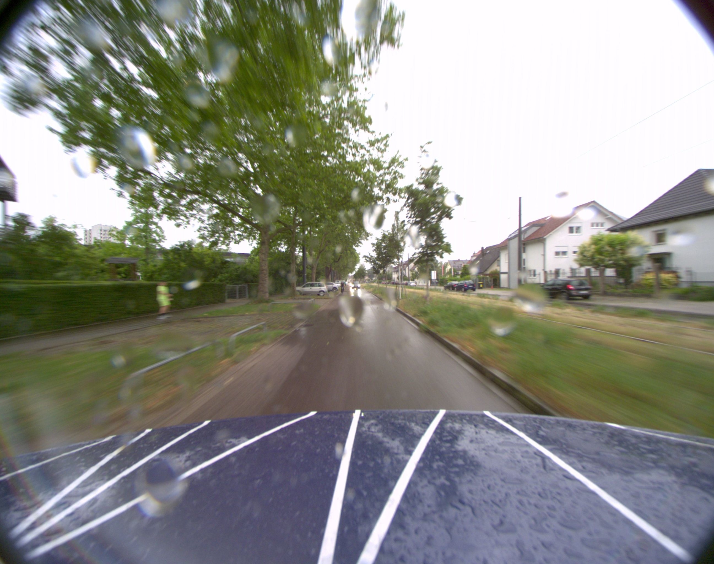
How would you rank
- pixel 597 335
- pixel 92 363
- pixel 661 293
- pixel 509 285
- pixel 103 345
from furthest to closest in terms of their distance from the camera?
pixel 509 285 → pixel 661 293 → pixel 597 335 → pixel 103 345 → pixel 92 363

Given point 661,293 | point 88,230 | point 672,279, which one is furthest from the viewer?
point 88,230

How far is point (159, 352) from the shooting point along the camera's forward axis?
608 cm

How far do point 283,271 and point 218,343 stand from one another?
24426 millimetres

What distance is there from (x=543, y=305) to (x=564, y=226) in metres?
25.4

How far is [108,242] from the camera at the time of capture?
102ft

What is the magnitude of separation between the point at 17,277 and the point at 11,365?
35.4ft

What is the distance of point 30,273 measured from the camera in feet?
33.9

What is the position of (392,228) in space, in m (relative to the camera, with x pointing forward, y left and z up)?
(17.33, -2.37, 3.88)

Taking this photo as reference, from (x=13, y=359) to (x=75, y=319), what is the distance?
13.1ft

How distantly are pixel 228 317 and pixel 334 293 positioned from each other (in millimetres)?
21696

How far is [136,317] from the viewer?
10.8 m

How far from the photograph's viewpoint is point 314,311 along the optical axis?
1427 centimetres

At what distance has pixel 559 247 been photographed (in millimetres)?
32627

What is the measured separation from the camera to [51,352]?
6.02 meters

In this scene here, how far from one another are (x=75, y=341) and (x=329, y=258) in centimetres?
3272

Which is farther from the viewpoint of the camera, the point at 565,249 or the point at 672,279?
the point at 565,249

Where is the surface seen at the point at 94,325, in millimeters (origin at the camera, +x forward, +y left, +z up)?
(9155, 9638, -1467)

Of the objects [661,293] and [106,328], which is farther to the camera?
[661,293]

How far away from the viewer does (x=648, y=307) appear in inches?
547

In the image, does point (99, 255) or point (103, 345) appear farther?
point (99, 255)

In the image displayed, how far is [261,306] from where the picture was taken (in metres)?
15.2

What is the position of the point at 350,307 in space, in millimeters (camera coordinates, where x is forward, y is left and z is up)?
(16229, 523, -1474)
